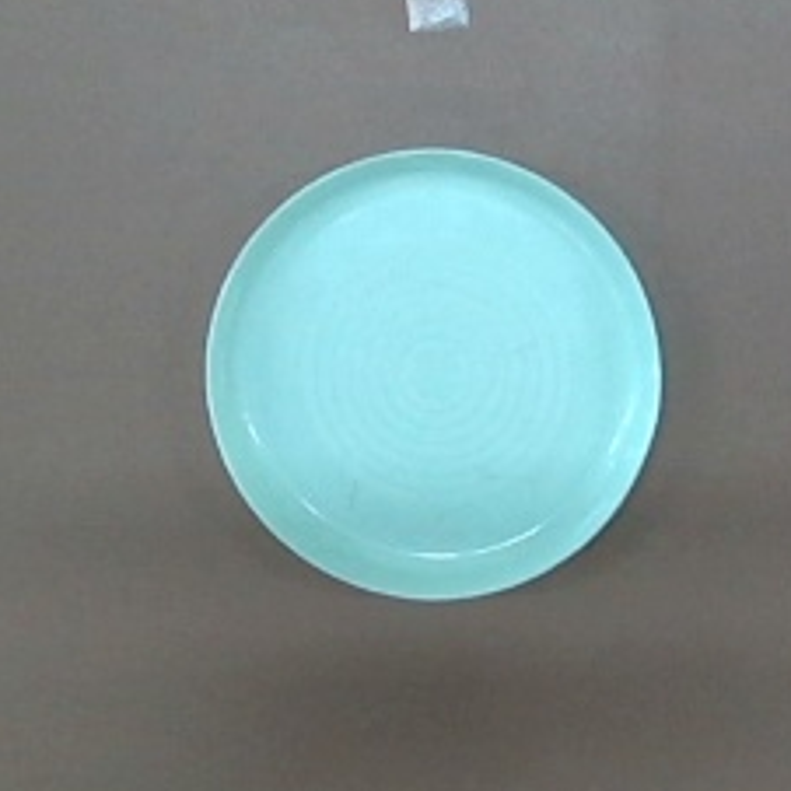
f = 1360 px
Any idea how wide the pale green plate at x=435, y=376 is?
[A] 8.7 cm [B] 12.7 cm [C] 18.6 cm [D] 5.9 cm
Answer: [C]
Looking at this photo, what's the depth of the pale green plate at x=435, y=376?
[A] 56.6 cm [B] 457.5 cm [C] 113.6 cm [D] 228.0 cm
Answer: [A]
